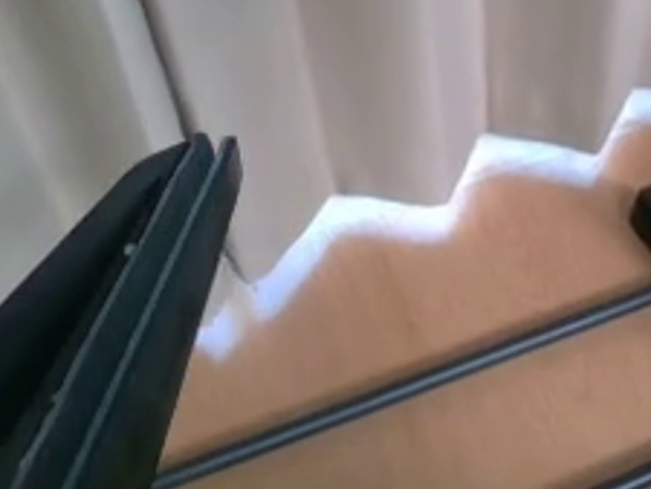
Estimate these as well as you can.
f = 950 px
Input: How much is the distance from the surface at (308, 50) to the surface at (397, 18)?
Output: Around 9.7 cm, point to point.
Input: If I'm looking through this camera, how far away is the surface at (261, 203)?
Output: That's 90.5 cm.
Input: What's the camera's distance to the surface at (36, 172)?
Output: It's 82.8 cm away.
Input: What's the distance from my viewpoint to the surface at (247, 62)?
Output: Roughly 78.9 cm.
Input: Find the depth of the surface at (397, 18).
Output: Looks like 78.9 cm.
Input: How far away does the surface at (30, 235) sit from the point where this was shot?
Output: About 85.8 cm from the camera.
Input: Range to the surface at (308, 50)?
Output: Its depth is about 84.9 cm.
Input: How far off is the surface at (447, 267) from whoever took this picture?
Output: The surface at (447, 267) sits about 97.9 cm away.
